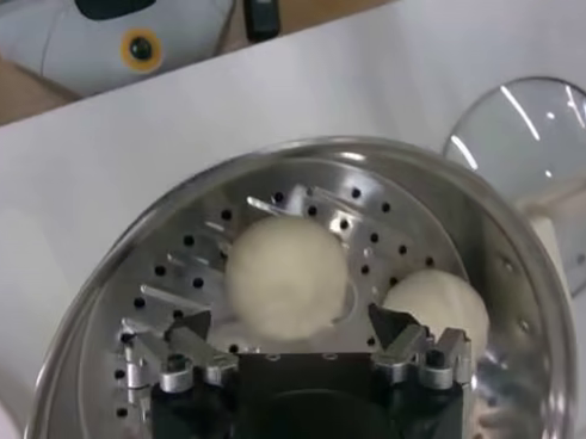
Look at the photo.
Pixel [4, 90] has a depth from the camera of 98.0 centimeters.
The estimated depth of pixel [574, 56] from the camera is 50.5 centimeters.
Pixel [321, 143] sits 17.9 centimeters from the camera.
Between pixel [259, 82] and pixel [456, 272], the more distant from the lens is pixel [259, 82].
Measured from the camera, pixel [402, 369] is 15.4 centimeters away.
The depth of pixel [96, 100] is 35.3 centimeters.
The distance from pixel [402, 369] to pixel [259, 82] is 31.9 centimeters.
